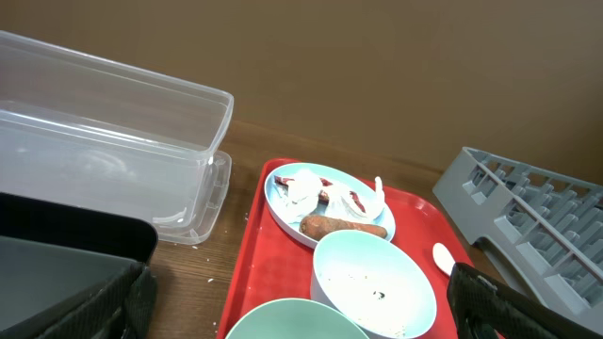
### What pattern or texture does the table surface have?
Wood grain

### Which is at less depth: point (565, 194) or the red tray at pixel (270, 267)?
the red tray at pixel (270, 267)

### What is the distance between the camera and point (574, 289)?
33.5 centimeters

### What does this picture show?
A wooden table holds a red tray with a plate of food-like items, two pale bowls and a white spoon, with a clear plastic bin on the left and a grey slotted rack on the right.

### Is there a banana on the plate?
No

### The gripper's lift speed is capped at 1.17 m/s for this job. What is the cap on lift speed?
1.17 m/s

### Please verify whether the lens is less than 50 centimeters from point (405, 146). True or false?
false

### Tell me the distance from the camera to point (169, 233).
31.5 centimeters

